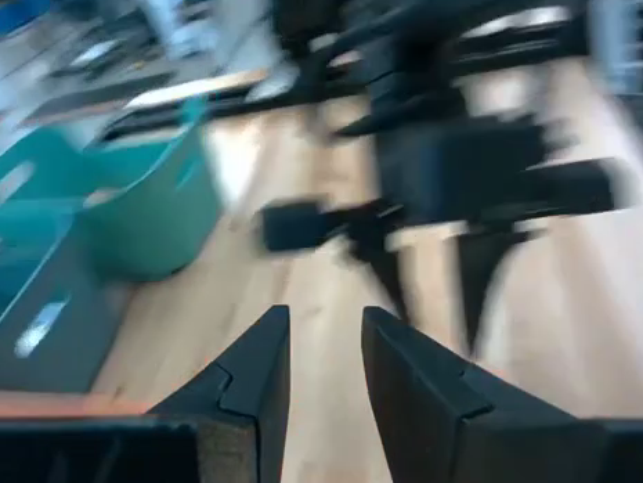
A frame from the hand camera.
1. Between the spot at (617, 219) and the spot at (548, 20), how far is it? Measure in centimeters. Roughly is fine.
40 centimeters.
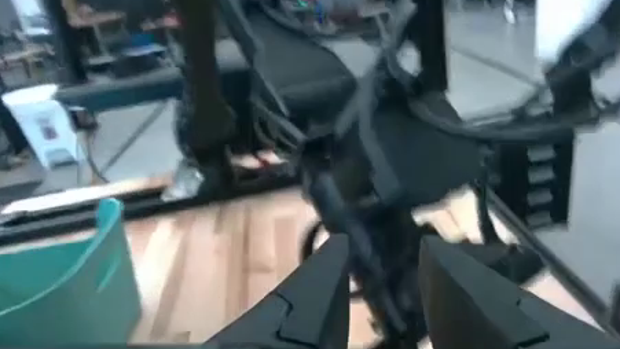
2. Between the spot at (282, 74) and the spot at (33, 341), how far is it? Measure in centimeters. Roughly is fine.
27 centimeters.
